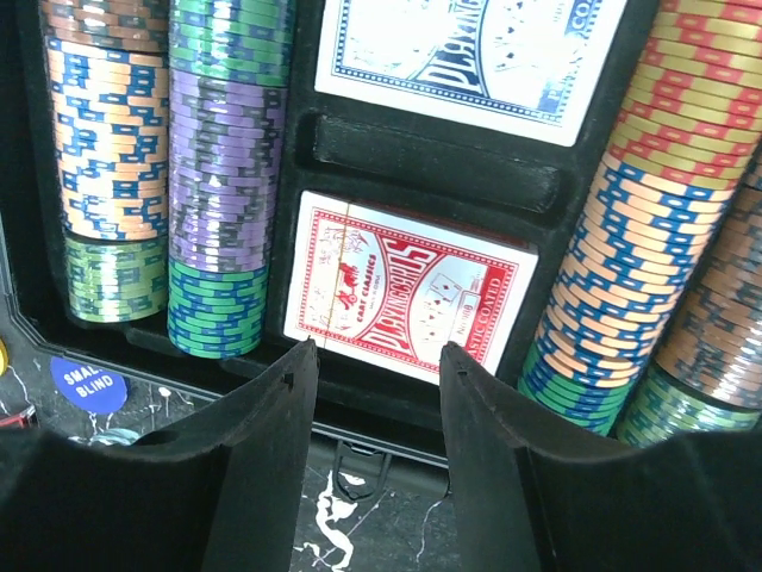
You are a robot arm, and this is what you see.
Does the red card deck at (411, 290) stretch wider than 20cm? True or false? false
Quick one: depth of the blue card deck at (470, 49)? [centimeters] Its depth is about 14.8cm.
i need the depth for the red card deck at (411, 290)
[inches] It's 7.3in away.
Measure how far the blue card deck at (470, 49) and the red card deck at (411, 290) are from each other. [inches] My estimate is 3.4in.
